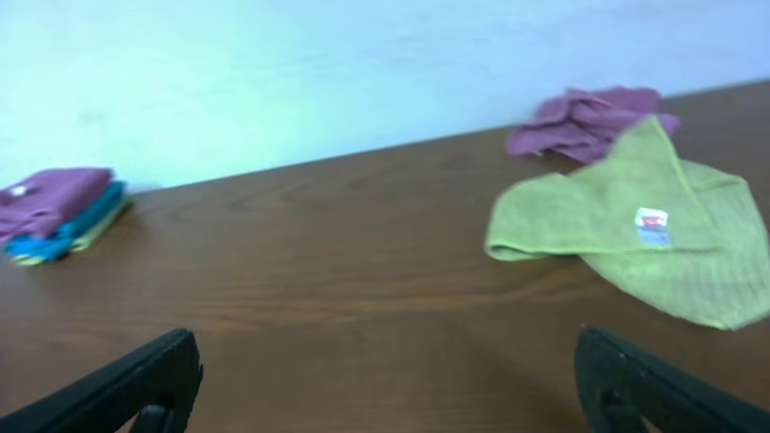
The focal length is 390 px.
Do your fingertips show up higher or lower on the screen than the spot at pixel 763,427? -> higher
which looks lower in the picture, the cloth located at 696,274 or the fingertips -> the fingertips
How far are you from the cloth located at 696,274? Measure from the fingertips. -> 12.5 inches
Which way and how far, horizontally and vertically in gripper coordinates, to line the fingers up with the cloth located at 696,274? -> right by 9.5 inches, then down by 3.7 inches
